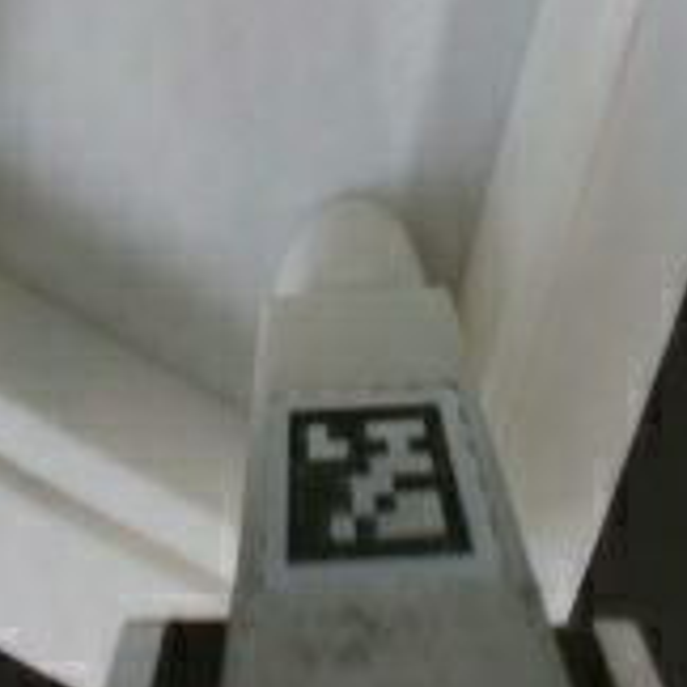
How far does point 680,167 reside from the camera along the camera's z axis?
0.362 ft

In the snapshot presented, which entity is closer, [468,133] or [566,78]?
[566,78]

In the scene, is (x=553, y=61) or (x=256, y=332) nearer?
(x=553, y=61)

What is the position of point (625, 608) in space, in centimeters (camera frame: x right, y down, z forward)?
(6.8, 3.6, 16.5)

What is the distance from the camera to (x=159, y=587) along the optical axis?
125 millimetres

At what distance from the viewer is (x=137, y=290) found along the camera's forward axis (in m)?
0.14

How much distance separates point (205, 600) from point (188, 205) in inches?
1.76

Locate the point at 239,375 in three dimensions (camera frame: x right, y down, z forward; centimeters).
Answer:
(-2.3, 0.4, 14.6)

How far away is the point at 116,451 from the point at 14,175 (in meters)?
0.04

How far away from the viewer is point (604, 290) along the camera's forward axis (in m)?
0.12

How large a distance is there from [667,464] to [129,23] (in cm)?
12.9

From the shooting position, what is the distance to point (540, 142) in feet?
0.38

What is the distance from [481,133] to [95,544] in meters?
0.09

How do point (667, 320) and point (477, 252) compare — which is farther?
point (477, 252)

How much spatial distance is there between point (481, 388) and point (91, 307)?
0.266ft

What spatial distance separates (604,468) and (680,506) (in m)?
0.05

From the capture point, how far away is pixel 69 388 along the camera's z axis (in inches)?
5.03

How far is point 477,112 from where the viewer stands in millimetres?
134

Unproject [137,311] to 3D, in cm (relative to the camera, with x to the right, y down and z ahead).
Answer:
(-4.4, -0.4, 14.1)

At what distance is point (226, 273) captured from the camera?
140 millimetres

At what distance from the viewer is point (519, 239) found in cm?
11.7
